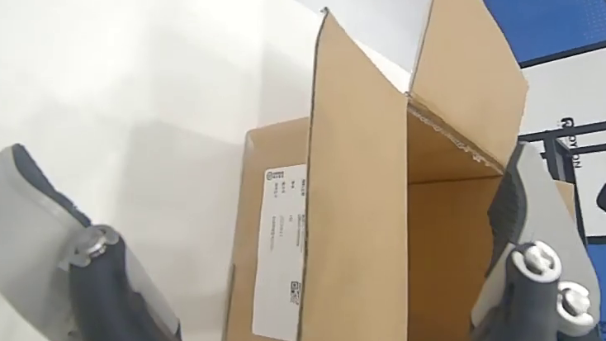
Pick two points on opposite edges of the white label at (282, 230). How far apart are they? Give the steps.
Real size ≈ 12.7 cm
Edges: (274, 338), (287, 167)
Size in pixels = √((287 - 274)² + (338 - 167)²) = 171 px
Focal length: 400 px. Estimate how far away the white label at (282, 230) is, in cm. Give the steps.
Distance = focal length × real size / size in pixels = 400 × 12.7 / 171 = 29.7 cm
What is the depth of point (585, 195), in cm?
282.1
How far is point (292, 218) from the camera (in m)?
0.302
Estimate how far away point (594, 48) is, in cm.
290.8
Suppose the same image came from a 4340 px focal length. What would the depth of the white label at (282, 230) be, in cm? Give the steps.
Distance = focal length × real size / size in pixels = 4340 × 12.7 / 171 = 322.3 cm
